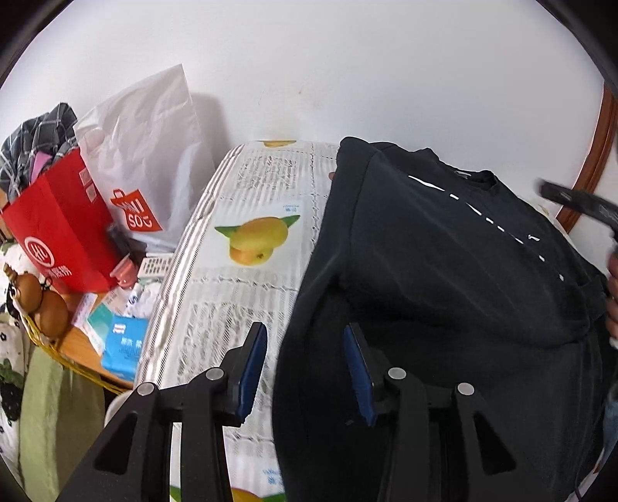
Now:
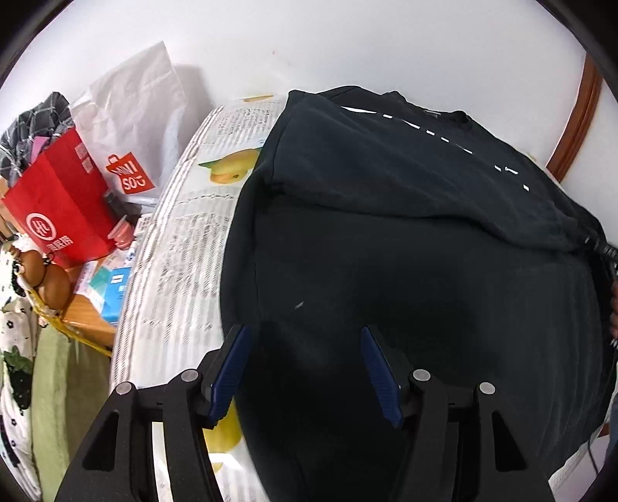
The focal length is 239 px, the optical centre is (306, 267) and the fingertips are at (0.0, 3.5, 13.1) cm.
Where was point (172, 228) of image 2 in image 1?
[187, 313]
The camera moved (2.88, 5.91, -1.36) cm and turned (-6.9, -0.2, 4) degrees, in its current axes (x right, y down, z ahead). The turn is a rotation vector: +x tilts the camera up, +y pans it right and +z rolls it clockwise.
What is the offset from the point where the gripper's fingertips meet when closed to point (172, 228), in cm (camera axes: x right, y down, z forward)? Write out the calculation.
Same point in image 1: (187, 313)
Lens distortion: too large to triangulate
Estimated depth ≈ 19.3 cm
Right of the camera ≈ -12.3 cm
Down from the camera ≈ -3.6 cm
Offset = (right, down, depth) - fingertips = (-12.3, -3.6, 19.3) - (0.0, 3.5, 13.1) = (-12.3, -7.1, 6.2) cm
Between the fingers? no
